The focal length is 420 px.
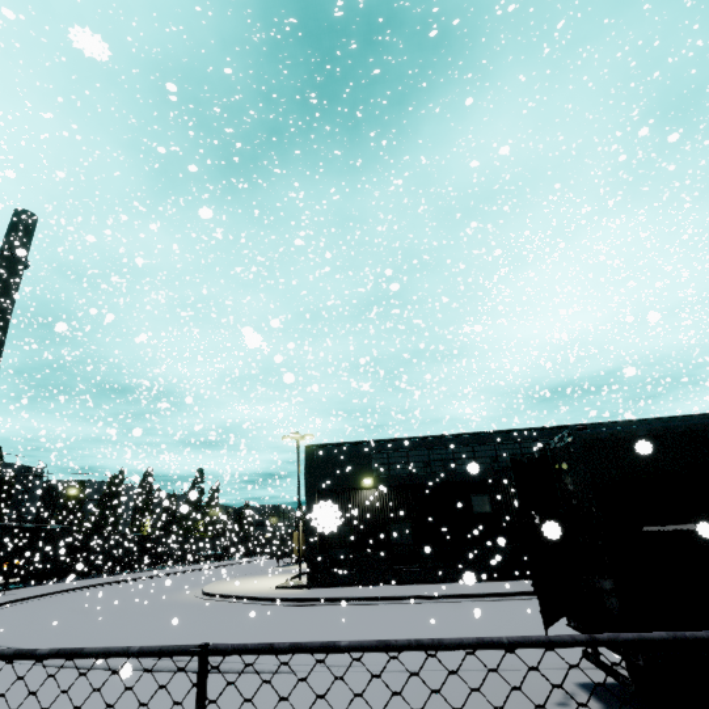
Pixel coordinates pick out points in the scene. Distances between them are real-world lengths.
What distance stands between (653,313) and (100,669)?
42.5 ft

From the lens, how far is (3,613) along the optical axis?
2064cm

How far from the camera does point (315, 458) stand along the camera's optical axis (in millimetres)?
25765

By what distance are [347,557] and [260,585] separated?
7.28 meters

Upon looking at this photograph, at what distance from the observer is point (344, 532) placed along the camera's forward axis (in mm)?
24178

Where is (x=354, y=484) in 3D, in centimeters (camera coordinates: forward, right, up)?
(2507, -6, -790)

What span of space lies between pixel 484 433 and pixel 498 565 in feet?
23.3

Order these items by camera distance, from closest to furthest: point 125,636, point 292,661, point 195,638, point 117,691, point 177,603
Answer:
point 117,691 < point 292,661 < point 195,638 < point 125,636 < point 177,603

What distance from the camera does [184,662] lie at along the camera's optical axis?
9.23 meters

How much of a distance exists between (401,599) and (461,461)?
9059mm

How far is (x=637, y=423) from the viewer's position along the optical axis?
6.12m

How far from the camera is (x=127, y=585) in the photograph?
33924 mm

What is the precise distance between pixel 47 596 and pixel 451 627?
29.0 metres

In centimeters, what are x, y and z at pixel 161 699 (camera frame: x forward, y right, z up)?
(695, -330, -592)

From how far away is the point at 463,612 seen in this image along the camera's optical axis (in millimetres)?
15537

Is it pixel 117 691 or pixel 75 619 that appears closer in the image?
pixel 117 691

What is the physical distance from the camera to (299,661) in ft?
29.2

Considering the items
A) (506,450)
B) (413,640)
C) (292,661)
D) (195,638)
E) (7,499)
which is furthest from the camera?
(7,499)

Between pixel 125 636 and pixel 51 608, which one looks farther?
pixel 51 608

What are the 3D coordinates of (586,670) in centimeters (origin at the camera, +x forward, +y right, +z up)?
(776, 416, -574)

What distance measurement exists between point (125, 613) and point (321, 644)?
75.1 ft

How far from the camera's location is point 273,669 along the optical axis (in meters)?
8.32

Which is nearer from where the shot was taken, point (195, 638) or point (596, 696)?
point (596, 696)
